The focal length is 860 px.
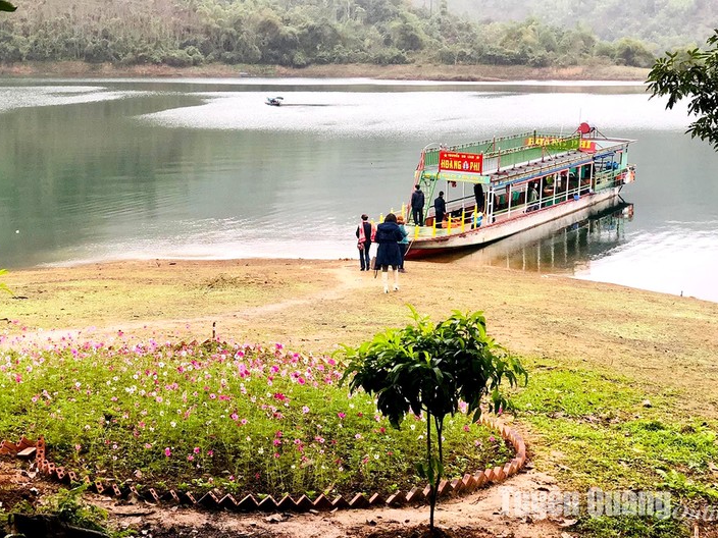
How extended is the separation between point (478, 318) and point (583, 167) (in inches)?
1344

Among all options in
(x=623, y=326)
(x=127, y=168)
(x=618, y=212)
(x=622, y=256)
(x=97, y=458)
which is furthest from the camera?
(x=127, y=168)

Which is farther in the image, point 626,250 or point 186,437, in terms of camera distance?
point 626,250

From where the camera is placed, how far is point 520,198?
34919 mm

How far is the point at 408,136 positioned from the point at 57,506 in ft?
190

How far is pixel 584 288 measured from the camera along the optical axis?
22407 mm

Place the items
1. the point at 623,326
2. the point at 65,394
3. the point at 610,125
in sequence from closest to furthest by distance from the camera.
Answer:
1. the point at 65,394
2. the point at 623,326
3. the point at 610,125

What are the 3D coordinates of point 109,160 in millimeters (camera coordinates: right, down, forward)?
(-14183, -6178, 48473)

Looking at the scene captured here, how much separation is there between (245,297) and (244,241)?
13651 mm

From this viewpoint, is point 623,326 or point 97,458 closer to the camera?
point 97,458

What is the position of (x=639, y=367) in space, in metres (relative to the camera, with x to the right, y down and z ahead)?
(4.06, 1.42, 12.45)

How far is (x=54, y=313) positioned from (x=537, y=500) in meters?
10.7

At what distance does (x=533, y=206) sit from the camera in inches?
1334

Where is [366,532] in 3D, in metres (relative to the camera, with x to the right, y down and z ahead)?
(0.06, 1.94, 6.29)

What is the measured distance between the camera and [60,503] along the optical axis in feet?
18.9

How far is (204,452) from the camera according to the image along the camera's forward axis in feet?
24.6

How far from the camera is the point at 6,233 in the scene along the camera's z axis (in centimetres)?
3102

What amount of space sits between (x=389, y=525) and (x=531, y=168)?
91.8 ft

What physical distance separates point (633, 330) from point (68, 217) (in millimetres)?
25002

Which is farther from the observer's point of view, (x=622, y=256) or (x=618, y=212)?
(x=618, y=212)

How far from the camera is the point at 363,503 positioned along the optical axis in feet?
22.4

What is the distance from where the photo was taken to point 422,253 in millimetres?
27488

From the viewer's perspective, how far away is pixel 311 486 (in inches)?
283
